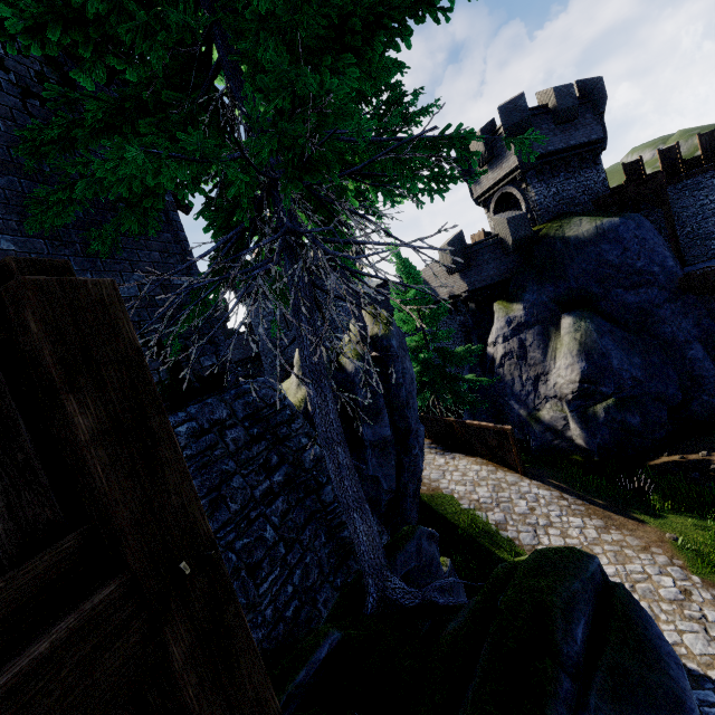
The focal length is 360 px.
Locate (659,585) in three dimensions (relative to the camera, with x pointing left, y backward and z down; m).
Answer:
(-7.36, -8.70, 5.56)

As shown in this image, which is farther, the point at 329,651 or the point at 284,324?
the point at 284,324

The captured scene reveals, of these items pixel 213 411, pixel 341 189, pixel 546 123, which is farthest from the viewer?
pixel 546 123

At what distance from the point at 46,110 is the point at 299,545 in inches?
295

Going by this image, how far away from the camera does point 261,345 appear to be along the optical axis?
35812 mm

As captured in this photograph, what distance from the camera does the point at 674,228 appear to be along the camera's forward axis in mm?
18984

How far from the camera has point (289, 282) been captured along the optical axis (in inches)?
151

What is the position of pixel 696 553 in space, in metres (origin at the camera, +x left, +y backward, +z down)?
(-8.90, -9.38, 5.15)

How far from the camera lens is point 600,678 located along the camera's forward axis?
7.70ft

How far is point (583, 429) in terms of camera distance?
15.7 metres

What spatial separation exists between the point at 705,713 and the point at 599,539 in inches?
163

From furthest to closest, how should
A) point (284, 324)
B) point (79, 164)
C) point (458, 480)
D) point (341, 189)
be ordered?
point (284, 324) > point (458, 480) > point (341, 189) > point (79, 164)

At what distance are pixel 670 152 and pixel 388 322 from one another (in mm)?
25440

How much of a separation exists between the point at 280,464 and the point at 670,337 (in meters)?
18.2

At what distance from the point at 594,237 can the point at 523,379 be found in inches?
312

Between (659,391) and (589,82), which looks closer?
(659,391)

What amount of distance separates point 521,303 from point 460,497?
11.1 meters

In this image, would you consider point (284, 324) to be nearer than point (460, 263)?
No

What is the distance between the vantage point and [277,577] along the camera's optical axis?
540cm

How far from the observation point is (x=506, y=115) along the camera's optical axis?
19.3 metres

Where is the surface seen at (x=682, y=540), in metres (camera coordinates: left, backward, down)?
(-8.98, -9.89, 5.05)

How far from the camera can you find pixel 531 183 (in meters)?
20.4

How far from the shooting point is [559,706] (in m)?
2.09
